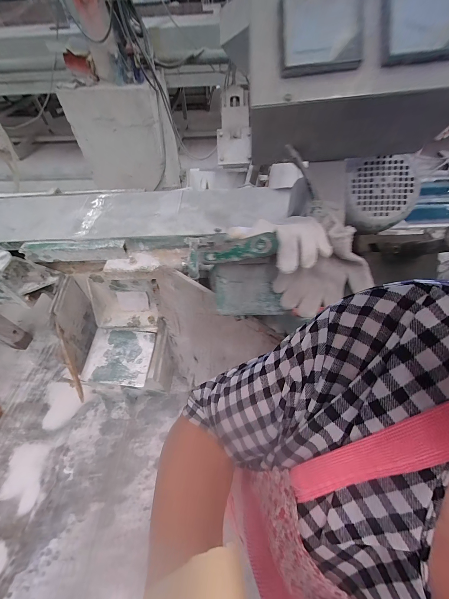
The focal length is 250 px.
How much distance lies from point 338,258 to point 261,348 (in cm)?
36.4

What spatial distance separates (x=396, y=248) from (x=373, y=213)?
0.358ft

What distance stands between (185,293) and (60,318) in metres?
0.496

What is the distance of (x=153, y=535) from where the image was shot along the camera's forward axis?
0.168 m

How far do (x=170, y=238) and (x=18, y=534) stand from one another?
131.7cm

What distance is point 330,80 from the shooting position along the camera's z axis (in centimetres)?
26.4

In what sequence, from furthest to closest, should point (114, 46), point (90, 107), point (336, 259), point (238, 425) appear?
point (90, 107)
point (114, 46)
point (336, 259)
point (238, 425)

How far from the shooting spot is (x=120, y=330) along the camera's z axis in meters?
1.085

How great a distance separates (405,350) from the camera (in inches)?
5.65

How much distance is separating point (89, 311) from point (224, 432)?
109.0 cm

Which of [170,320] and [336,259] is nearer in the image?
[336,259]

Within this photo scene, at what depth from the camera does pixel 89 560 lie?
3.049ft

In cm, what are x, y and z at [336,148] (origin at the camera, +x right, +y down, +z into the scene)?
(15.8, -21.4, 35.1)

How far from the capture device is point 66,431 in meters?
1.214

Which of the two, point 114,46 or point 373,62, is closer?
point 373,62

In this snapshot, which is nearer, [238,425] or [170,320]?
[238,425]

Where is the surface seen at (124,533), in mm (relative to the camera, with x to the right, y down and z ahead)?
(-388, 913, 965)

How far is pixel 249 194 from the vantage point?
1021 millimetres

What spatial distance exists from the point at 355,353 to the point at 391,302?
0.131 feet

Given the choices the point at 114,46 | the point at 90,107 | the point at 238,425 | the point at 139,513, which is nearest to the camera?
the point at 238,425

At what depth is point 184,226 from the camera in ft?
2.999

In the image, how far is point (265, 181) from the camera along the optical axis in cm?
107.2

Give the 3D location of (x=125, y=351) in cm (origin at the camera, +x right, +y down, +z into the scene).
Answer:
(-41.8, 22.1, 105.0)
